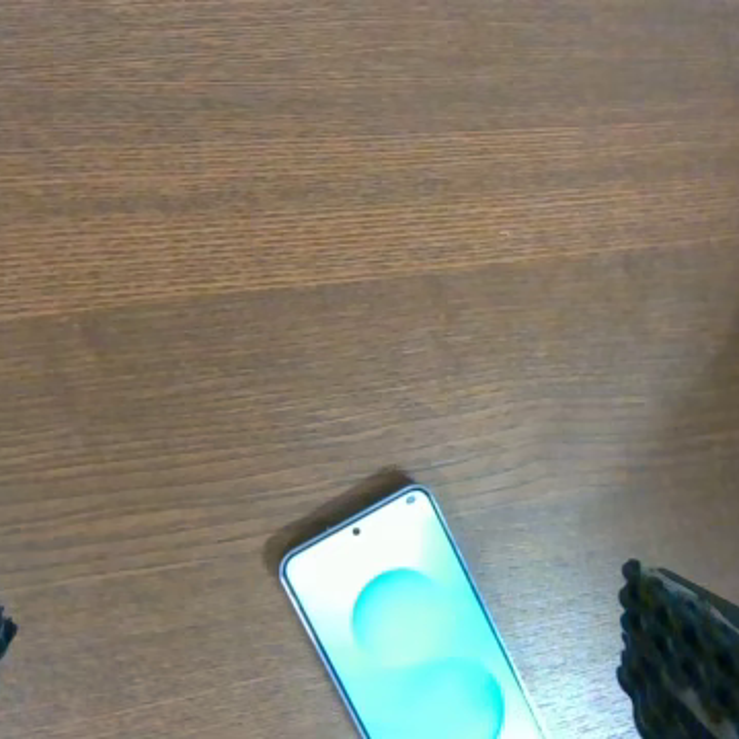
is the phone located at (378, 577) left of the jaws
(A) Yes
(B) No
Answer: (B)
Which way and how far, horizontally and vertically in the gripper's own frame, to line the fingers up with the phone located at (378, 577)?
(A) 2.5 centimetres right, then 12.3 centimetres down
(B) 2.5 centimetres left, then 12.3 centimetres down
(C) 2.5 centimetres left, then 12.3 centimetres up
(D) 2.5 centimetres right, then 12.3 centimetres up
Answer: (A)
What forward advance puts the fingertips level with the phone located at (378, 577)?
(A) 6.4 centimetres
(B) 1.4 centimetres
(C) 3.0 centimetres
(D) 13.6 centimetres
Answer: (D)
